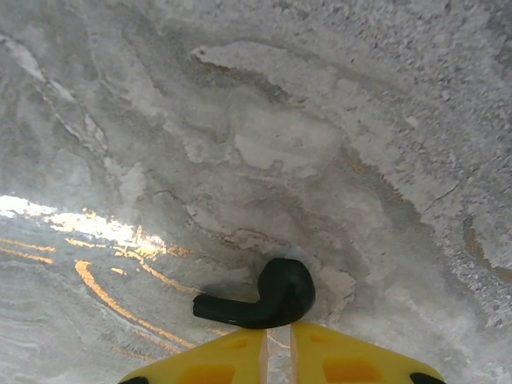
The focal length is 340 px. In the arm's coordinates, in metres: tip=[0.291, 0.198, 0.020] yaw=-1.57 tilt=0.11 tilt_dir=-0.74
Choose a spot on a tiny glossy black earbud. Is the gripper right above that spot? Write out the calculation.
Tiny glossy black earbud: pixel (286, 287)
Spot straight below the gripper: (276, 320)
Offset right in the image ≈ 0.002 m
Offset up in the image ≈ 0.016 m
Image right, in the arm's axes = (cos(yaw), sin(yaw)) = (cos(-1.57), sin(-1.57)) = (0.001, -1.000)
Image up, in the arm's axes = (-sin(yaw), cos(yaw)) = (1.000, 0.001)
Move = offset right × image right + offset up × image up = 0.002 × (0.001, -1.000) + 0.016 × (1.000, 0.001) = (0.016, -0.002) m
Target = tip + move = (0.291, 0.198) + (0.016, -0.002) = (0.307, 0.196) m
Length of the move = √(0.016² + (-0.002)²) = 0.016 m
Lined up (within 0.02 m)? 0.016 < 0.02, so yes
